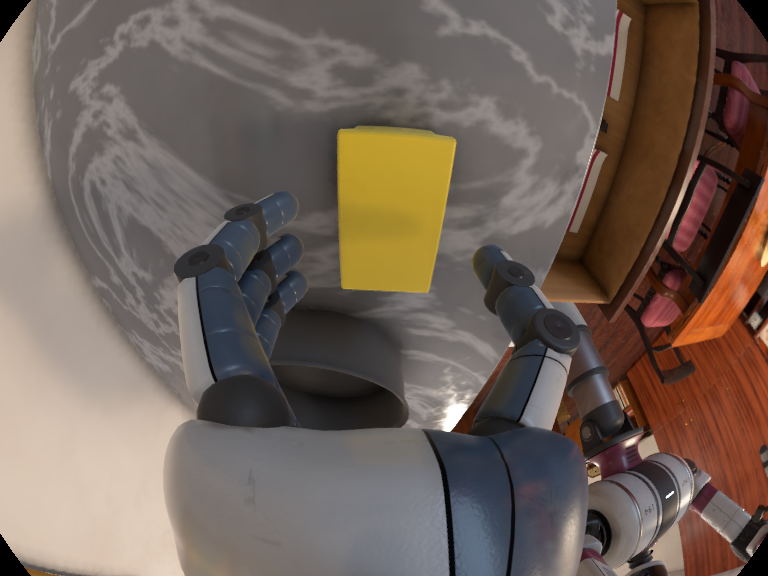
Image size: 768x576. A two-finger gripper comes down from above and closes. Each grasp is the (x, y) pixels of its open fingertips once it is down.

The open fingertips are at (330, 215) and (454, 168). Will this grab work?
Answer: Yes

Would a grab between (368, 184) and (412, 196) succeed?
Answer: No

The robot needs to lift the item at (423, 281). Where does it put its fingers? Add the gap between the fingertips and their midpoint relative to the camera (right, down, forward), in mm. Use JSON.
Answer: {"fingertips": [[328, 200], [450, 207]], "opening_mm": 84, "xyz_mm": [4, -58, 180]}

